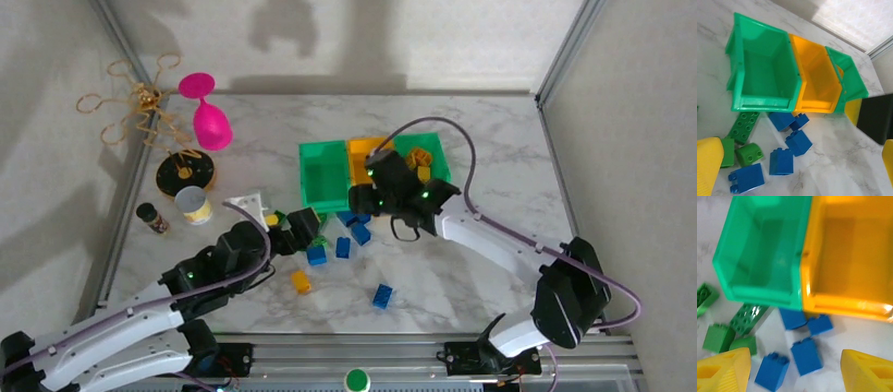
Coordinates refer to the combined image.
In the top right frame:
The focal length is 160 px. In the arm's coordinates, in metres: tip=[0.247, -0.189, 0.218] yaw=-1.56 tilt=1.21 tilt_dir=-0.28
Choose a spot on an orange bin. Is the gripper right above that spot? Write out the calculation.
Orange bin: pixel (816, 78)
Spot straight below the gripper: (720, 179)
Gap right in the picture ≈ 0.173 m
Gap up in the picture ≈ 0.265 m
Picture right, in the arm's axes = (cos(yaw), sin(yaw)) = (cos(-1.56), sin(-1.56)) = (0.011, -1.000)
Picture up, in the arm's axes = (-sin(yaw), cos(yaw)) = (1.000, 0.011)
Move = gap right × picture right + gap up × picture up = 0.173 × (0.011, -1.000) + 0.265 × (1.000, 0.011) = (0.267, -0.170) m
Goal = tip + move = (0.247, -0.189) + (0.267, -0.170) = (0.514, -0.359) m
Distance to move = √(0.267² + (-0.170)²) = 0.317 m
Lined up (within 0.02 m)? 0.317 ≥ 0.02, so no
